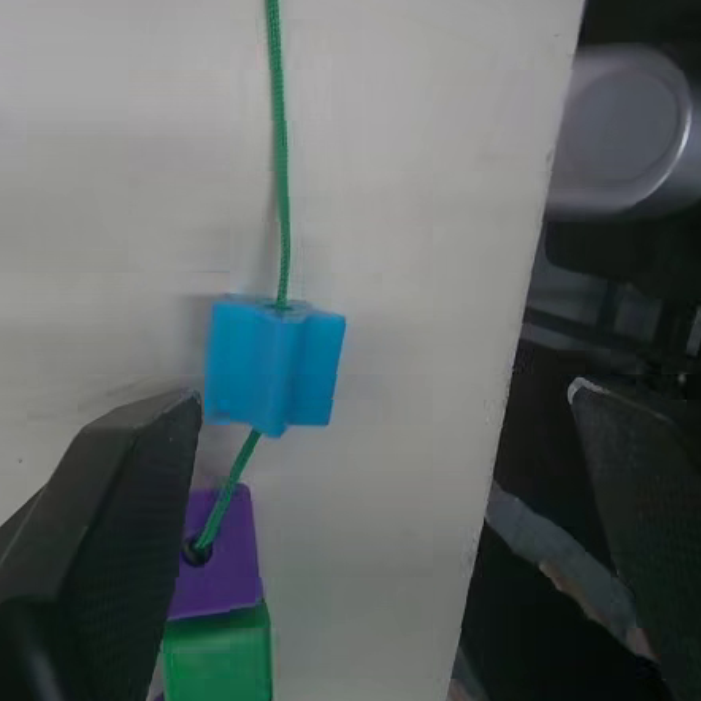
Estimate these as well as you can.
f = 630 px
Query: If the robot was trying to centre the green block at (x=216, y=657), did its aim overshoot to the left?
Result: no
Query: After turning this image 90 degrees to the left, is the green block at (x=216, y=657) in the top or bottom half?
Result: bottom
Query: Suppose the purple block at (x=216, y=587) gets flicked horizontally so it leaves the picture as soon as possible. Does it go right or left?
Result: left
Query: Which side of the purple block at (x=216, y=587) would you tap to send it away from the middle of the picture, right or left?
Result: right
